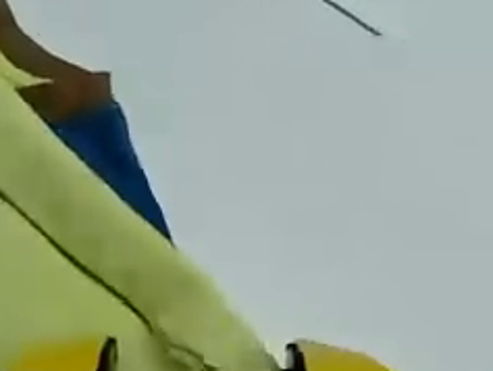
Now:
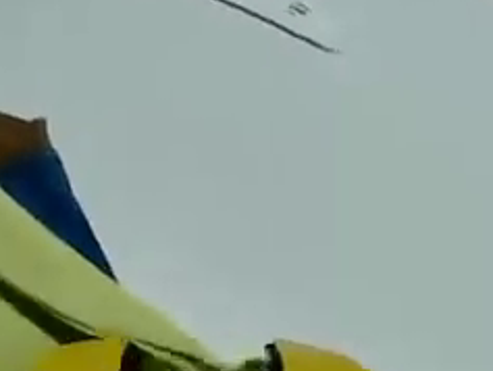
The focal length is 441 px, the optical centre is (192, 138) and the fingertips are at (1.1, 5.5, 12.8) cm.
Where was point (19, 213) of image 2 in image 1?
[78, 166]
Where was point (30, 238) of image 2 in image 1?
[88, 193]
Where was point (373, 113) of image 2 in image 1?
[417, 105]
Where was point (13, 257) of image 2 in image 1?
[70, 212]
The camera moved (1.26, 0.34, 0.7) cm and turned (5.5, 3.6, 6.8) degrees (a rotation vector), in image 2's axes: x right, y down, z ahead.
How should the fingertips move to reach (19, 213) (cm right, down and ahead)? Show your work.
In image 1: (78, 166)
Lens distortion: too large to triangulate
Estimated depth ≈ 14.2 cm
Right of the camera ≈ -6.0 cm
Down from the camera ≈ 2.6 cm
From the fingertips = (right, down, depth) - fingertips = (-6.0, 2.6, 14.2) - (1.1, 5.5, 12.8) = (-7.1, -2.9, 1.4) cm
Between the fingers? no
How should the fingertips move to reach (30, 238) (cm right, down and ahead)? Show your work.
In image 1: (88, 193)
Lens distortion: too large to triangulate
Estimated depth ≈ 13.7 cm
Right of the camera ≈ -5.4 cm
Down from the camera ≈ 3.3 cm
From the fingertips = (right, down, depth) - fingertips = (-5.4, 3.3, 13.7) - (1.1, 5.5, 12.8) = (-6.5, -2.2, 0.9) cm
Between the fingers? no
